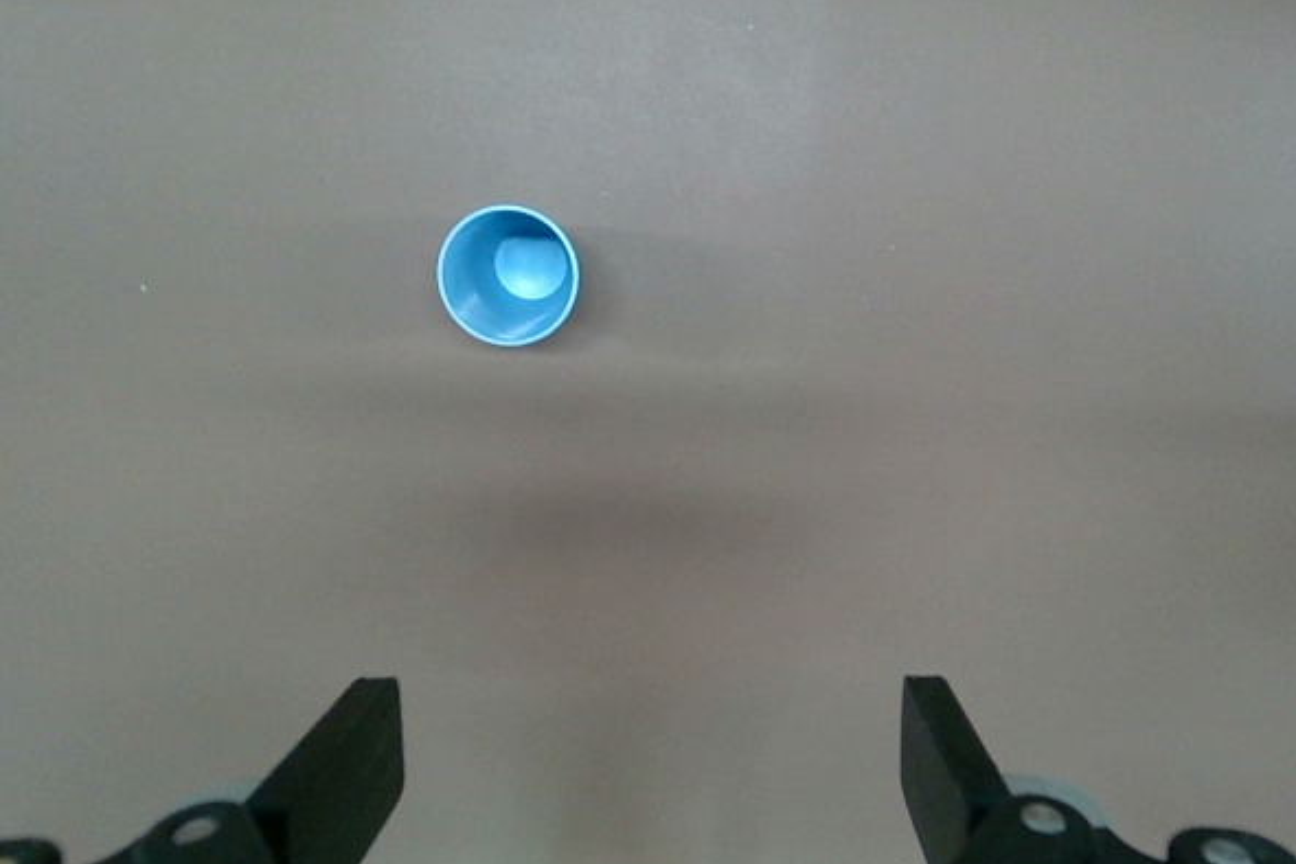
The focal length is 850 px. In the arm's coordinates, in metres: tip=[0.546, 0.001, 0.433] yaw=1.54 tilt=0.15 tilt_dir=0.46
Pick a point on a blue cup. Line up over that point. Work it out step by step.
Blue cup: pixel (509, 266)
Where the gripper would land: (647, 325)
Error right in the image ≈ -0.091 m
Error up in the image ≈ 0.044 m
Image right, in the arm's axes = (cos(yaw), sin(yaw)) = (cos(1.54), sin(1.54)) = (0.031, 1.000)
Image up, in the arm's axes = (-sin(yaw), cos(yaw)) = (-1.000, 0.031)
Move = error right · image right + error up · image up = -0.091 · (0.031, 1.000) + 0.044 · (-1.000, 0.031) = (-0.047, -0.090) m
Goal = tip + move = (0.546, 0.001) + (-0.047, -0.090) = (0.499, -0.089) m
Distance to move = √((-0.047)² + (-0.090)²) = 0.102 m
Lined up already (within 0.02 m)? 0.102 ≥ 0.02, so no
